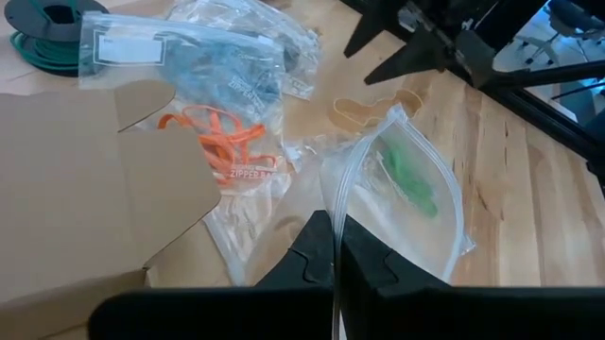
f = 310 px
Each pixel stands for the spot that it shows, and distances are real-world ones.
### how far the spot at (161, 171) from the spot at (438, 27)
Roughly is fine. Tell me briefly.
About 0.28 m, straight-line.

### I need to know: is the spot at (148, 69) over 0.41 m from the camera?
No.

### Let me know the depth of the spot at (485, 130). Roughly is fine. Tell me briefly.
The spot at (485, 130) sits about 0.48 m away.

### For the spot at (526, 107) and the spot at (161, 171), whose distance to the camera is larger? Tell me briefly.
It's the spot at (526, 107).

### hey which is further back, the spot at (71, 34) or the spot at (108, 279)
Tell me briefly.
The spot at (71, 34) is further.

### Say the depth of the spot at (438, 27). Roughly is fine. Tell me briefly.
I'd say 0.29 m.

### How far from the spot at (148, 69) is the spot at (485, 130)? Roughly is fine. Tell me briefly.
About 0.48 m, straight-line.

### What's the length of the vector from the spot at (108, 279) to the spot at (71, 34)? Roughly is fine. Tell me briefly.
It's about 0.21 m.

